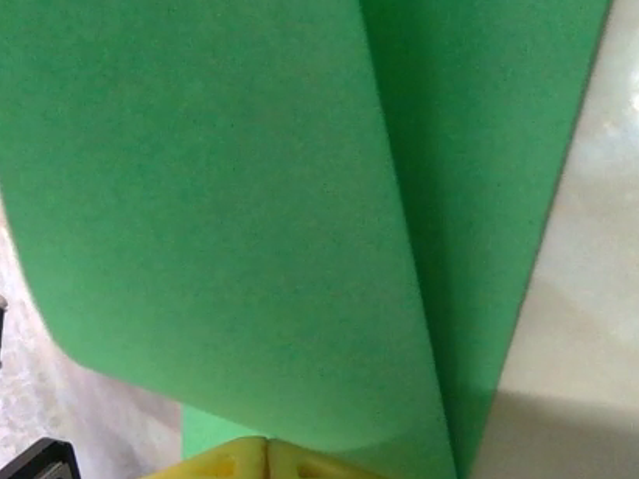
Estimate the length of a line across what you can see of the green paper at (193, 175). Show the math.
Actual size ~ 3.6 cm
Edges: (7, 215), (386, 135)
Size in pixels = sqrt((386 - 7)**2 + (215 - 135)**2) = 387 px
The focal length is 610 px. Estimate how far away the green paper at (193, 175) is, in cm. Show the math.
Distance = focal length * actual size / size in pixels = 610 * 3.6 / 387 = 5.7 cm
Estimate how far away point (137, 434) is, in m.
0.164
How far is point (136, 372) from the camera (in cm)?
6.7
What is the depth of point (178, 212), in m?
0.058
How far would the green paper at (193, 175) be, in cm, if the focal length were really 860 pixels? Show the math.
Distance = focal length * actual size / size in pixels = 860 * 3.6 / 387 = 8.0 cm
